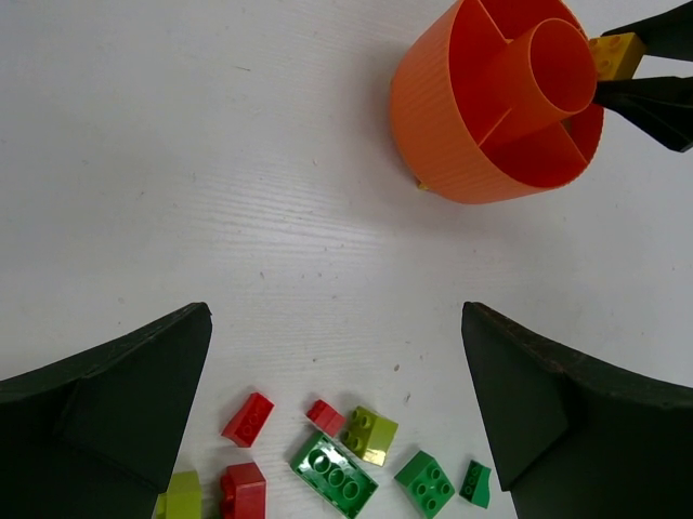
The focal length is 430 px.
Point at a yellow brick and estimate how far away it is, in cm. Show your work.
Location: (617, 53)
Edge pixels: (615, 34), (623, 79)
Size in pixels = sqrt((623 - 615)^2 + (79 - 34)^2) = 46 px
Physical size ≈ 3.0 cm
Distance from the camera = focal length * physical size / size in pixels = 430 * 3.0 / 46 = 28.0 cm
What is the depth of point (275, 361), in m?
0.30
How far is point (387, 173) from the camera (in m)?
0.35
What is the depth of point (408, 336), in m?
0.35
